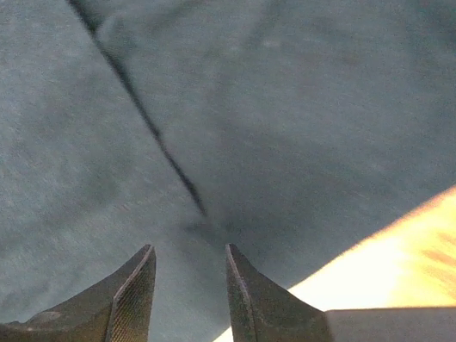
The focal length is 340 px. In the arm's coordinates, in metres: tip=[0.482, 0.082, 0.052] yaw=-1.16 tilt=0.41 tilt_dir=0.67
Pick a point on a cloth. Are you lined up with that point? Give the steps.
Cloth: pixel (311, 119)
Spot straight below the gripper: (196, 222)
Gap right in the image ~ 0.050 m
Gap up in the image ~ 0.054 m
Image right, in the arm's axes = (cos(yaw), sin(yaw)) = (cos(-1.16), sin(-1.16)) = (0.399, -0.917)
Image up, in the arm's axes = (-sin(yaw), cos(yaw)) = (0.917, 0.399)
Move = gap right * image right + gap up * image up = 0.050 * (0.399, -0.917) + 0.054 * (0.917, 0.399) = (0.069, -0.024) m
Target = tip + move = (0.482, 0.082) + (0.069, -0.024) = (0.551, 0.058) m
Length of the move = sqrt(0.069**2 + (-0.024)**2) = 0.073 m
Lined up (within 0.02 m)? 0.073 >= 0.02, so no
